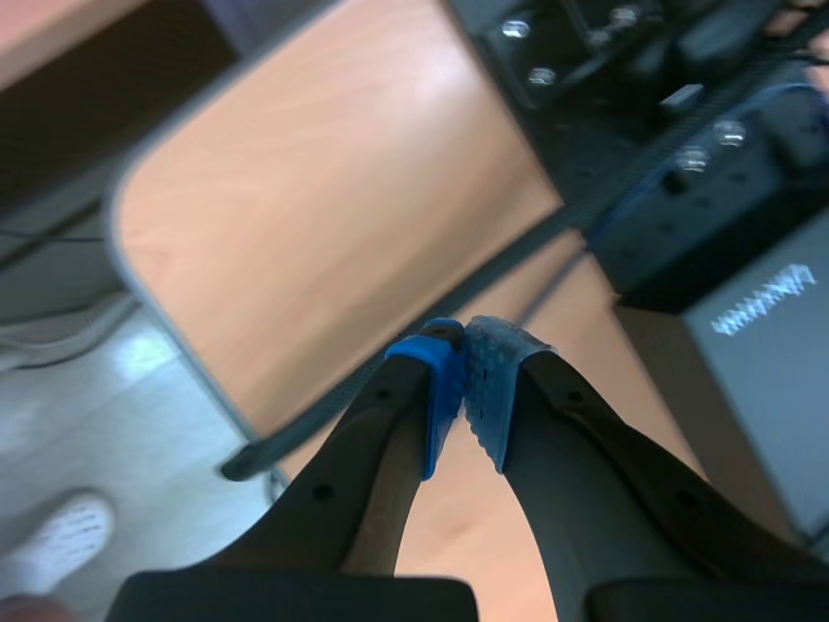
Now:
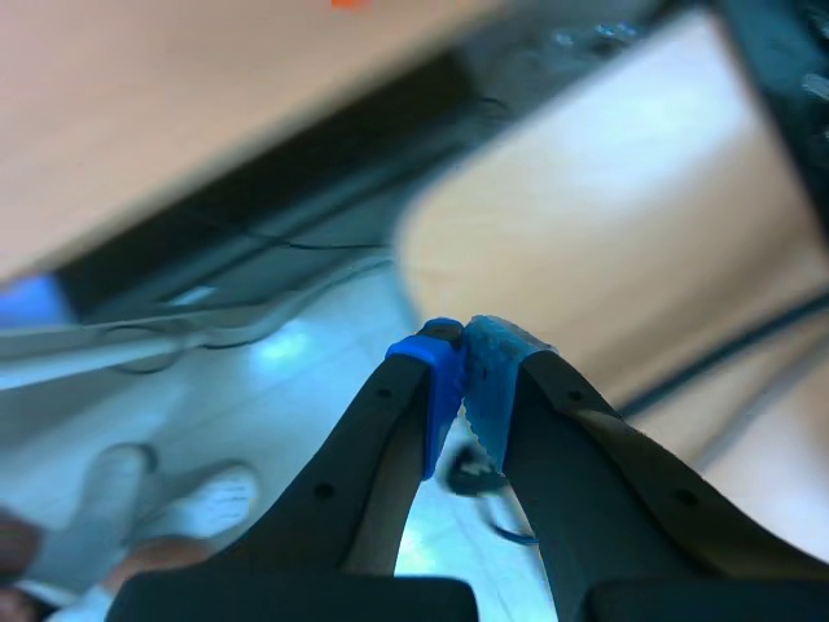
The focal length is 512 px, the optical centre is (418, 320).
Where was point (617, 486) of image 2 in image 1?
on the gripper
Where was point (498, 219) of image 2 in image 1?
[220, 185]
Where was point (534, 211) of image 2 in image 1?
[258, 174]
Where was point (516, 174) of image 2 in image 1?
[233, 135]
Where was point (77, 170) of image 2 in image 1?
out of view
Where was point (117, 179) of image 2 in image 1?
out of view
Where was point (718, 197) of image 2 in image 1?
[442, 144]
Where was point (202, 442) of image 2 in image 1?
[37, 474]
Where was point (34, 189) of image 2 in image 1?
out of view
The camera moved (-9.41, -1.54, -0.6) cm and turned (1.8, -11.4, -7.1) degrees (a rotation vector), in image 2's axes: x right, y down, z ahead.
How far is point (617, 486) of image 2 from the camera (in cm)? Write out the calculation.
Match in image 1: it moves with the camera, so can't triangulate
Estimated depth ≈ 7.1 cm
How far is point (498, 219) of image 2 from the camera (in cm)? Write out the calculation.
Match in image 1: (220, 185)
Lens distortion: small
With the camera's turn undone = (220, 185) rotated by (-1.8, 11.4, 7.1) degrees = (347, 192)
Shift in x = 347 - 498 = -151 px
Pixels from centre = 347 - 418 = -71 px
Depth = (focal length × move right - pixels from centre × move ahead) / shift = (512 × (-9.41) - (-71) × (-0.6)) / (-151) = (-4817.92 - 42.6) / (-151) = -4860.52 / (-151) = 32.2 cm
